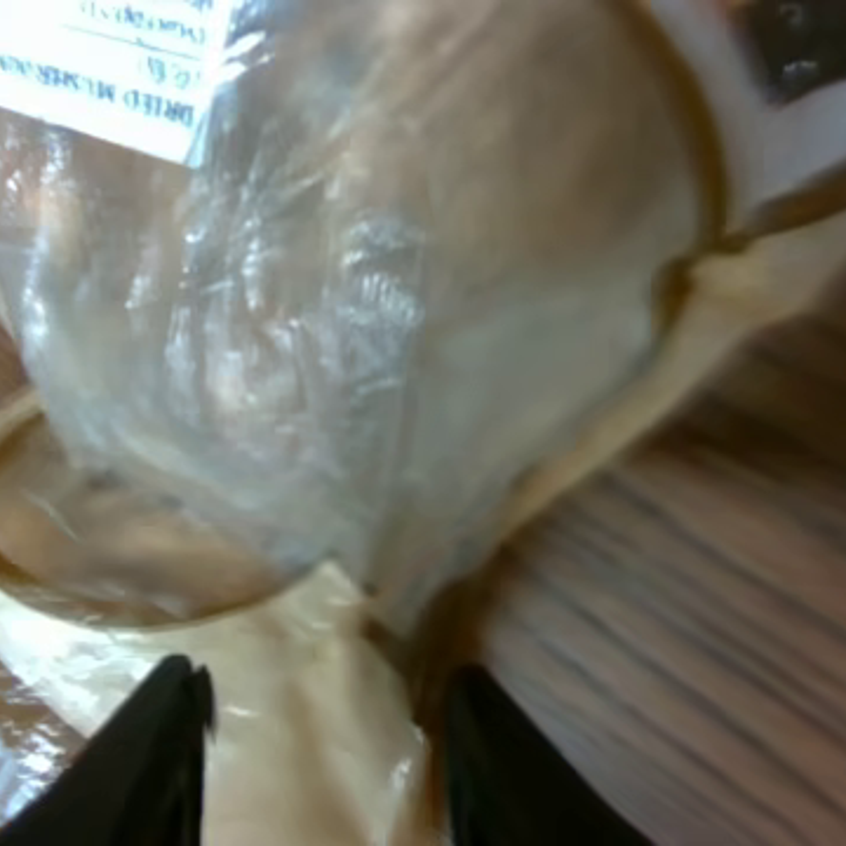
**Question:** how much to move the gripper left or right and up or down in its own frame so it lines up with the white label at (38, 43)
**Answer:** Move 3.8 cm left and 7.5 cm up.

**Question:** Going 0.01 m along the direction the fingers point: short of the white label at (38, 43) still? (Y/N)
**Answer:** Y

